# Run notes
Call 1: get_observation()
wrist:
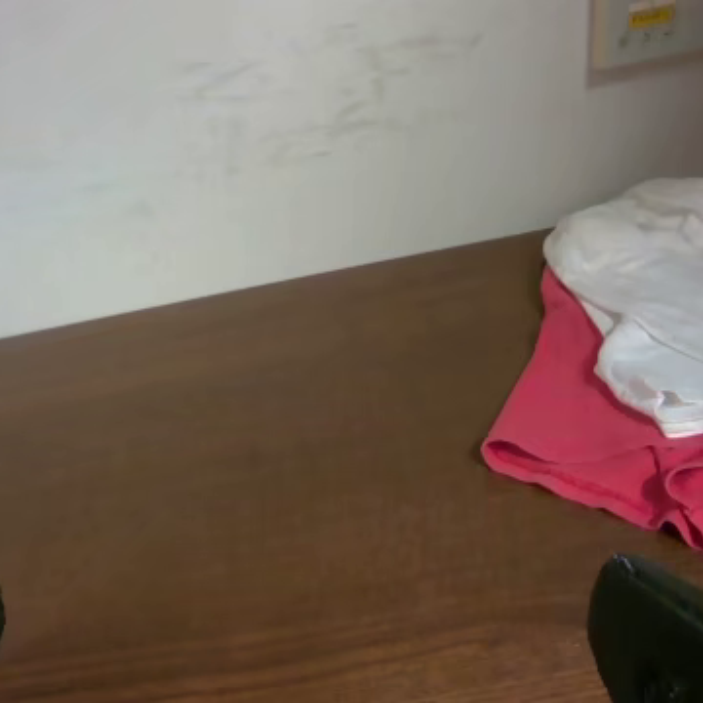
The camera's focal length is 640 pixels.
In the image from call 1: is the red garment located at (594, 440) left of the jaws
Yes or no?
no
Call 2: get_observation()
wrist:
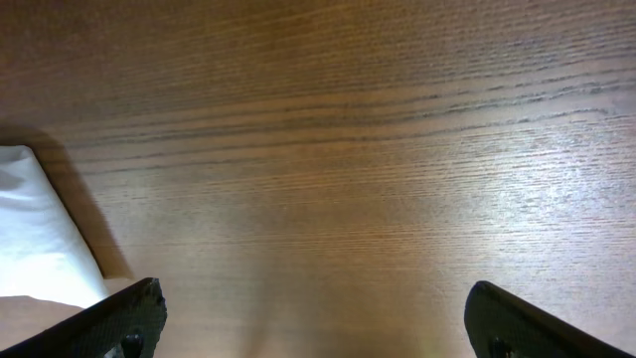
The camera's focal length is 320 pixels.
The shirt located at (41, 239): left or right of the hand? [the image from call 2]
left
